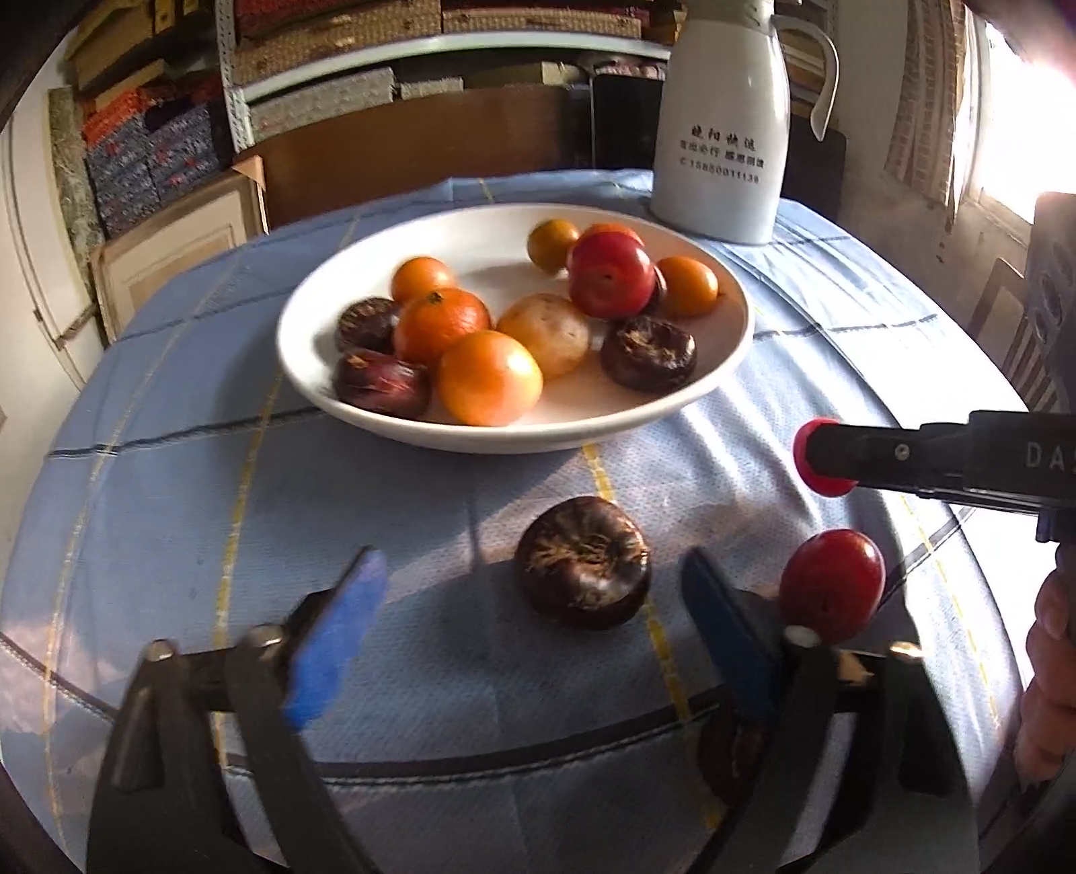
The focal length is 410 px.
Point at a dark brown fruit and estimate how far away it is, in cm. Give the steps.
Position in the image: (581, 563)
Opposite edges: (530, 603), (639, 530)
Apparent span = √((639 − 530)² + (603 − 530)²) = 131 px
Real span ≈ 3.9 cm
Depth = focal length × real span / apparent span = 410 × 3.9 / 131 = 12.2 cm
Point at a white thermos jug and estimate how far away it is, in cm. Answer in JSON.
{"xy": [723, 128], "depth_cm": 26.3}
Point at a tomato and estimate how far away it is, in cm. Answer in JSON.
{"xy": [830, 485], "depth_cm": 12.3}
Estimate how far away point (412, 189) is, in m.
0.898
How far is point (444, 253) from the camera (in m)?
0.280
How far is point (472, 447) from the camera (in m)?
0.136
